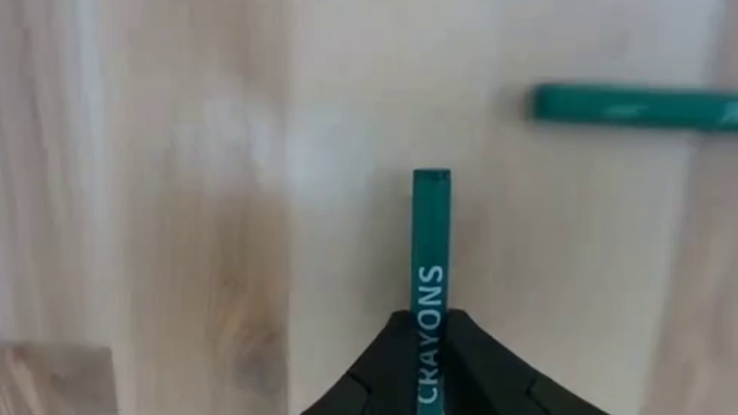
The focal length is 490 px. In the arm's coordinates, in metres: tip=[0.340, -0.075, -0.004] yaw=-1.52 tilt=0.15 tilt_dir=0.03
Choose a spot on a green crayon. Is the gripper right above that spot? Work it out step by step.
Green crayon: pixel (430, 279)
Spot straight below the gripper: (431, 330)
Gap right in the image ≈ -0.002 m
Gap up in the image ≈ 0.015 m
Image right, in the arm's axes = (cos(yaw), sin(yaw)) = (cos(-1.52), sin(-1.52)) = (0.051, -0.999)
Image up, in the arm's axes = (-sin(yaw), cos(yaw)) = (0.999, 0.051)
Move = gap right × image right + gap up × image up = -0.002 × (0.051, -0.999) + 0.015 × (0.999, 0.051) = (0.015, 0.003) m
Target = tip + move = (0.340, -0.075) + (0.015, 0.003) = (0.355, -0.072) m
Length of the move = √(0.015² + 0.003²) = 0.015 m
Lined up (within 0.02 m)? 0.015 < 0.02, so yes
